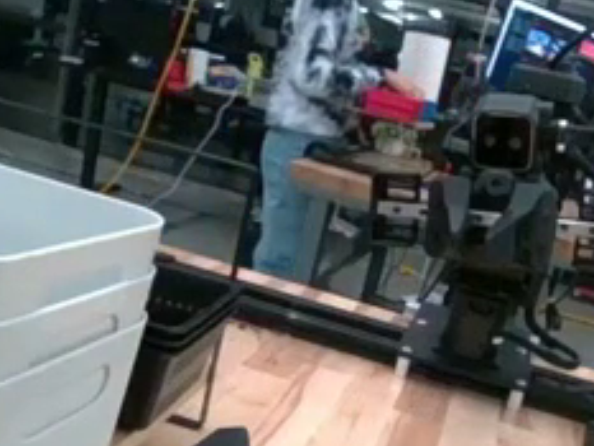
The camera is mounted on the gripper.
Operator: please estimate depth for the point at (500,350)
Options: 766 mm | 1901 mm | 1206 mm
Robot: 766 mm
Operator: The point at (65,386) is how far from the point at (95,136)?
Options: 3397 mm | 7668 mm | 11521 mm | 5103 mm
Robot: 3397 mm
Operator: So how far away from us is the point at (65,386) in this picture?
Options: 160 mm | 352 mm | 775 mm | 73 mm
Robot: 352 mm
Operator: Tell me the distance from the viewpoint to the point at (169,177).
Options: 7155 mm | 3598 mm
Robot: 3598 mm
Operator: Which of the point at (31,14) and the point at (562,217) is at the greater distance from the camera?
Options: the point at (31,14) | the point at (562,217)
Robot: the point at (31,14)
